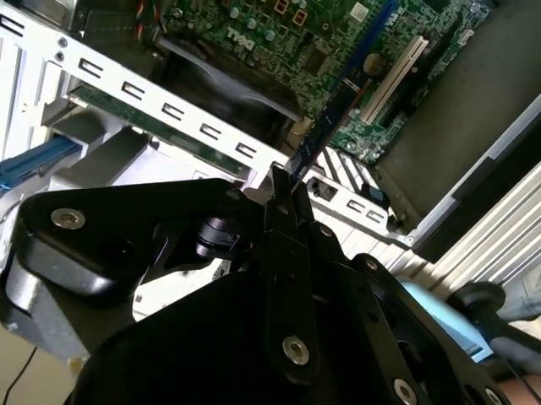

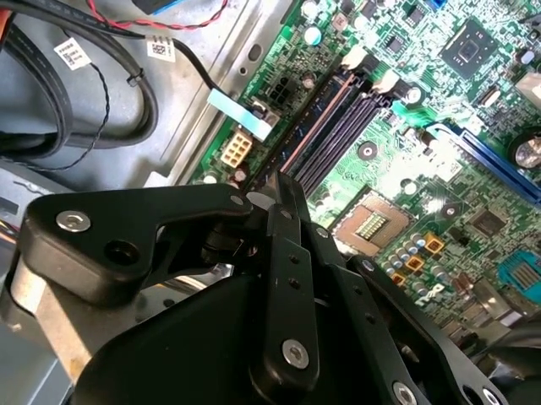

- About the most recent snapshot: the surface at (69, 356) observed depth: 60 millimeters
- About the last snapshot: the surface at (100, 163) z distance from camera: 216 millimeters
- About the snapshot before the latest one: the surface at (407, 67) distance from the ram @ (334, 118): 207 millimeters
